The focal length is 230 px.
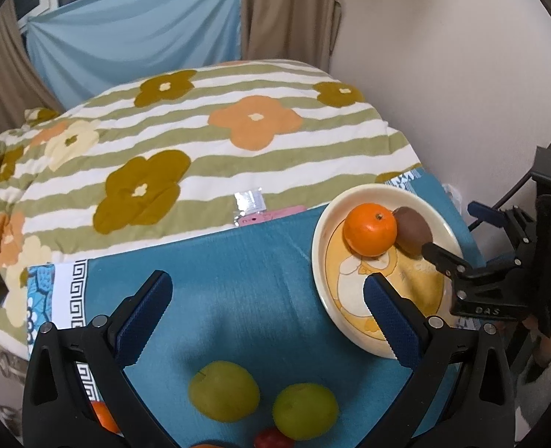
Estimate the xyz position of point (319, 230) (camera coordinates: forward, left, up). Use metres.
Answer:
(0.216, -0.042, -0.006)

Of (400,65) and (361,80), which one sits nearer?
(400,65)

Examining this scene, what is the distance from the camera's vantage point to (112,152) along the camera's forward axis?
1.818 ft

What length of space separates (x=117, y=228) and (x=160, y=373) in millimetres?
391

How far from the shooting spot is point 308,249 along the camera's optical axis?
0.802ft

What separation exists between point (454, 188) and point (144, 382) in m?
0.997

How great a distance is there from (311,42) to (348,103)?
677 millimetres

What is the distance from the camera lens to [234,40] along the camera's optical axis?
100.4 cm

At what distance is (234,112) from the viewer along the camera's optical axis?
663 mm

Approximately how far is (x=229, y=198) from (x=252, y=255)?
285 millimetres

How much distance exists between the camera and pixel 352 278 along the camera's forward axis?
223 mm

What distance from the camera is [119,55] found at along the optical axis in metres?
0.766

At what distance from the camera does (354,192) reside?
0.246 meters

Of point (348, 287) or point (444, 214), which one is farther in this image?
point (444, 214)

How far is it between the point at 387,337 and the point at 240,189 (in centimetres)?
47.6

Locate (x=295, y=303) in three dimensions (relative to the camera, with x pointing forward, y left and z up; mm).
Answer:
(212, -19, -78)

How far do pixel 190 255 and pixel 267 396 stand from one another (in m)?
0.165

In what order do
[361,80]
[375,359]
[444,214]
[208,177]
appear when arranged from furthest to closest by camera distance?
[361,80] → [208,177] → [444,214] → [375,359]

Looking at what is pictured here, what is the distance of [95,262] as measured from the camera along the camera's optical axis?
0.208m

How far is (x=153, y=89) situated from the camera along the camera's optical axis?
0.725 meters

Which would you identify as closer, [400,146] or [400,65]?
[400,146]

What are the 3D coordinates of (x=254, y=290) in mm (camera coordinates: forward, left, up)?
(217, 20, -66)

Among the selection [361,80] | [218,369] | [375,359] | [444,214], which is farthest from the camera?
[361,80]
